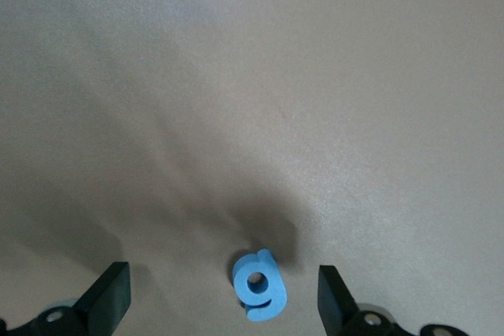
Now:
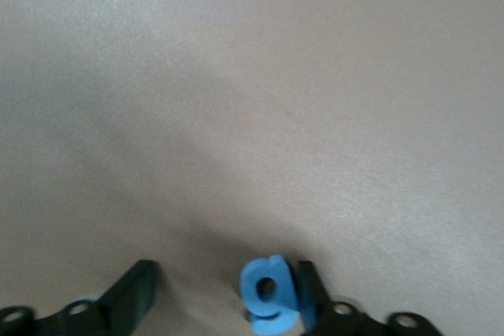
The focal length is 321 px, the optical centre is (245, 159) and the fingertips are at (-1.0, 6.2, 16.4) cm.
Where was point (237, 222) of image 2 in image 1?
[223, 212]
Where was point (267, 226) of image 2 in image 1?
[252, 218]
